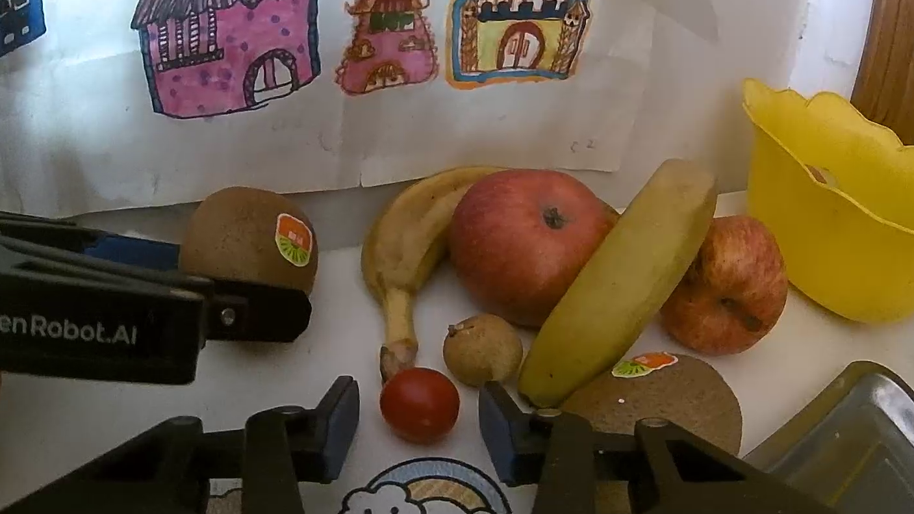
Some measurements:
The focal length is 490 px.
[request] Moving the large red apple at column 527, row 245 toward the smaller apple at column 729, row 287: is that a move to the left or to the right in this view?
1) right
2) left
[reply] 1)
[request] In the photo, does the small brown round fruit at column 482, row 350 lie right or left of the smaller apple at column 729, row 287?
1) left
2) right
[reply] 1)
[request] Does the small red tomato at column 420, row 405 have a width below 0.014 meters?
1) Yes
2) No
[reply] 2)
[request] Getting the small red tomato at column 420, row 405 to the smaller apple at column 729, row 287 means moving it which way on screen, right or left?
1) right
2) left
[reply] 1)
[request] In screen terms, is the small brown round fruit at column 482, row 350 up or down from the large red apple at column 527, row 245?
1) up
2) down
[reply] 2)
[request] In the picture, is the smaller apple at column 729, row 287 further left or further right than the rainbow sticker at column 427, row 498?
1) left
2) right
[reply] 2)
